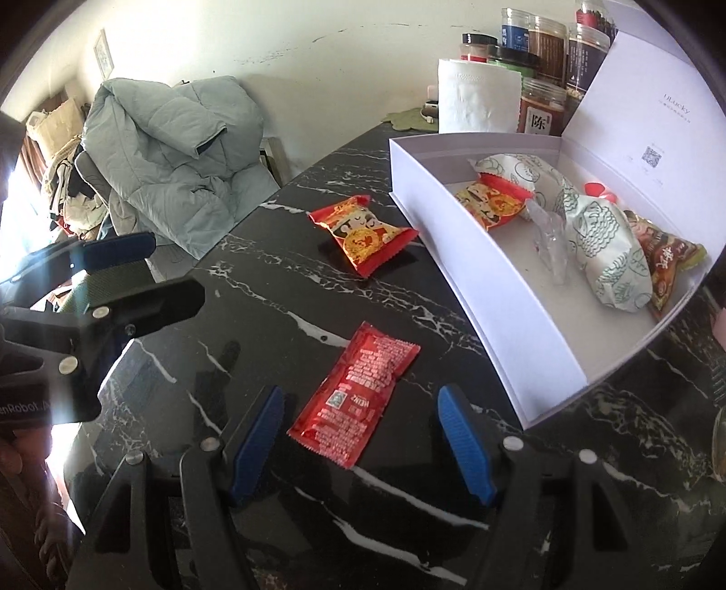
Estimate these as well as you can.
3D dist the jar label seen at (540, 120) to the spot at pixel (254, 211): 0.354 m.
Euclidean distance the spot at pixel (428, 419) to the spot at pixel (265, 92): 0.854 m.
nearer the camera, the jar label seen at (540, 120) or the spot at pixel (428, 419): The spot at pixel (428, 419).
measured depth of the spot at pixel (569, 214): 0.147 m.
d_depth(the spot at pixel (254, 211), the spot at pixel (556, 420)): 0.151 m.
